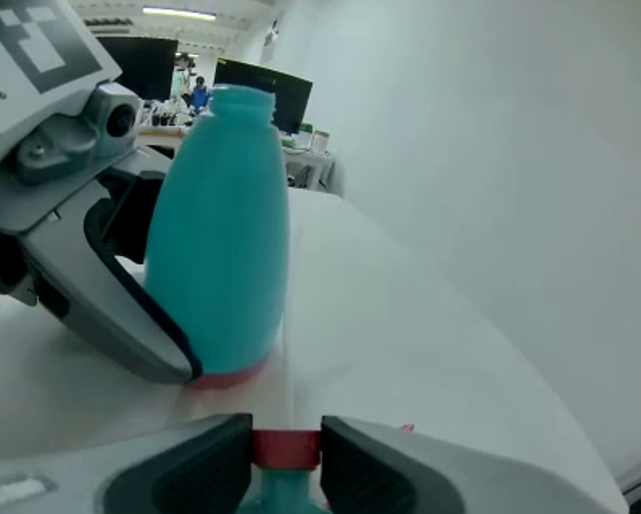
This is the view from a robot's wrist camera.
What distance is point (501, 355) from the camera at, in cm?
approximately 26.0 centimeters
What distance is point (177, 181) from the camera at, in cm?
approximately 8.2 centimeters
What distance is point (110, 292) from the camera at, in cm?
approximately 6.7 centimeters
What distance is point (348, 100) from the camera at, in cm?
approximately 152.3 centimeters
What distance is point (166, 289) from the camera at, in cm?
approximately 8.5 centimeters
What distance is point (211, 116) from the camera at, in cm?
approximately 8.0 centimeters
